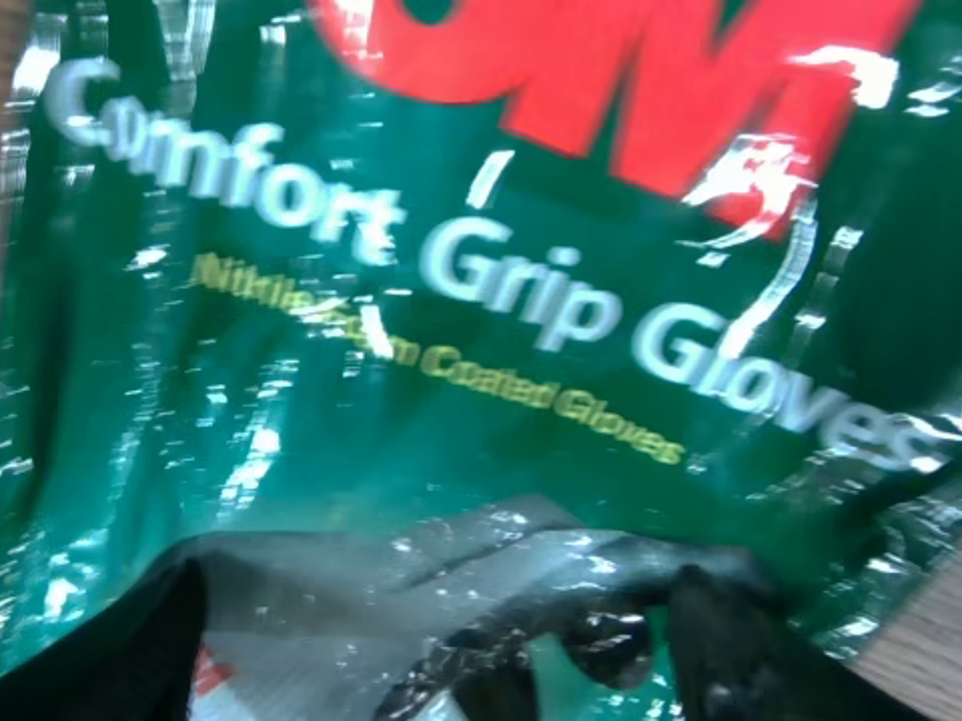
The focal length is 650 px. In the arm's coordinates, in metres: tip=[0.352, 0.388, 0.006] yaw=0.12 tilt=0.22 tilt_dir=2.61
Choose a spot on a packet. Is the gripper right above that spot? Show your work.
Packet: at (405, 379)
Going straight down, the gripper lands at: (436, 594)
Offset right in the image ~ -0.005 m
Offset up in the image ~ 0.032 m
Image right, in the arm's axes = (cos(yaw), sin(yaw)) = (cos(0.12), sin(0.12)) = (0.993, 0.120)
Image up, in the arm's axes = (-sin(yaw), cos(yaw)) = (-0.120, 0.993)
Move = offset right * image right + offset up * image up = -0.005 * (0.993, 0.120) + 0.032 * (-0.120, 0.993) = (-0.009, 0.031) m
Target = tip + move = (0.352, 0.388) + (-0.009, 0.031) = (0.343, 0.419) m
Distance to move = sqrt((-0.009)**2 + 0.031**2) = 0.032 m
Lined up (within 0.02 m)? 0.032 >= 0.02, so no
